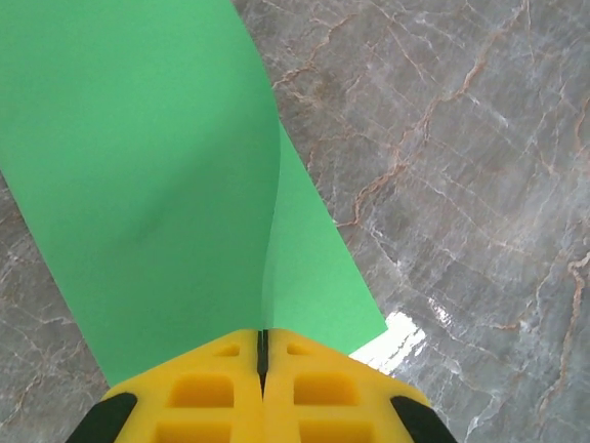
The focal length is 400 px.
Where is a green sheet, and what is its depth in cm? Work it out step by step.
Position in the image: (109, 71)
Endpoints: (22, 212), (270, 89)
Size in the image = √((270 − 22)² + (212 − 89)²) = 277 px
Actual size ≈ 9.7 cm
Distance = focal length × actual size ÷ size in the image = 400 × 9.7 ÷ 277 = 14.0 cm
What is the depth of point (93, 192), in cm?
13.8
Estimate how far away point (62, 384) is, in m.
0.13
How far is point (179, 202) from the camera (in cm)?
14.3
